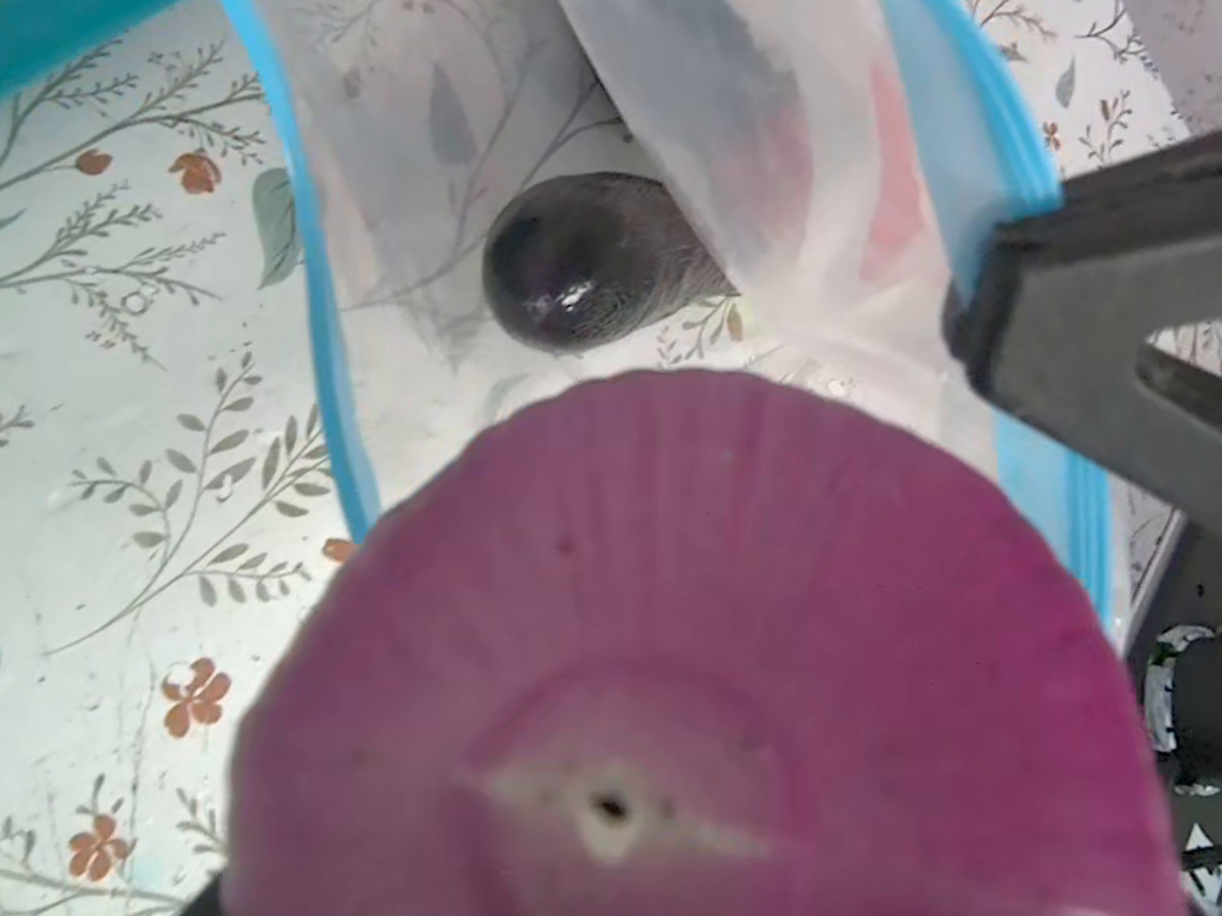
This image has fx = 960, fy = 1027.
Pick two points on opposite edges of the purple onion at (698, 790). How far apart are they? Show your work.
True span ≈ 6.5 cm
Edge pixels: (230, 790), (1163, 790)
Span in the image = 1163 - 230 = 933 px
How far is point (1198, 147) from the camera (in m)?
0.099
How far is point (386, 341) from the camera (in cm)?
28.6
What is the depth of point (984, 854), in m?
0.060
